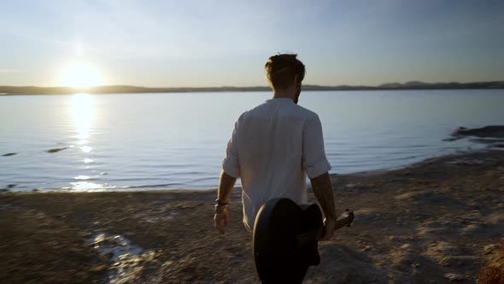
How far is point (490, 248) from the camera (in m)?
4.695
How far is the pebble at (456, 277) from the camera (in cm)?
407.4
